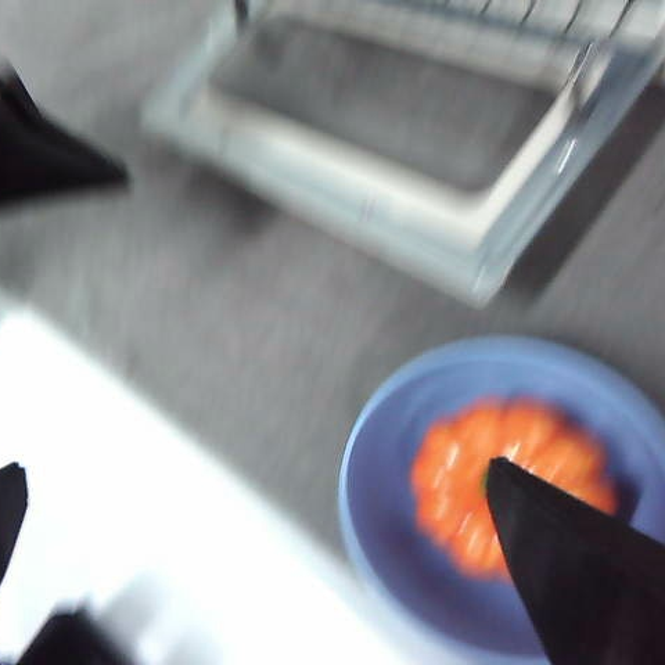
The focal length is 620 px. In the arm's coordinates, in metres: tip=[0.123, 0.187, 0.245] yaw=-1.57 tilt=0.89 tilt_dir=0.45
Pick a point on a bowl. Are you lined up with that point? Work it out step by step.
Bowl: at (389, 554)
Spot straight below the gripper: (452, 547)
Offset right in the image ≈ -0.032 m
Offset up in the image ≈ -0.001 m
Image right, in the arm's axes = (cos(yaw), sin(yaw)) = (cos(-1.57), sin(-1.57)) = (0.001, -1.000)
Image up, in the arm's axes = (-sin(yaw), cos(yaw)) = (1.000, 0.001)
Move = offset right · image right + offset up · image up = -0.032 · (0.001, -1.000) + (-0.001) · (1.000, 0.001) = (-0.001, 0.032) m
Goal = tip + move = (0.123, 0.187) + (-0.001, 0.032) = (0.122, 0.219) m
Distance to move = √((-0.001)² + 0.032²) = 0.032 m
Lined up (within 0.02 m)? 0.032 ≥ 0.02, so no
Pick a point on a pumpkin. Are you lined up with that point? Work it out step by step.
Pumpkin: at (453, 486)
Spot straight below the gripper: (452, 547)
Offset right in the image ≈ 0.003 m
Offset up in the image ≈ 0.025 m
Image right, in the arm's axes = (cos(yaw), sin(yaw)) = (cos(-1.57), sin(-1.57)) = (0.001, -1.000)
Image up, in the arm's axes = (-sin(yaw), cos(yaw)) = (1.000, 0.001)
Move = offset right · image right + offset up · image up = 0.003 · (0.001, -1.000) + 0.025 · (1.000, 0.001) = (0.025, -0.003) m
Goal = tip + move = (0.123, 0.187) + (0.025, -0.003) = (0.148, 0.184) m
Distance to move = √(0.025² + (-0.003)²) = 0.025 m
Lined up (within 0.02 m)? 0.025 ≥ 0.02, so no
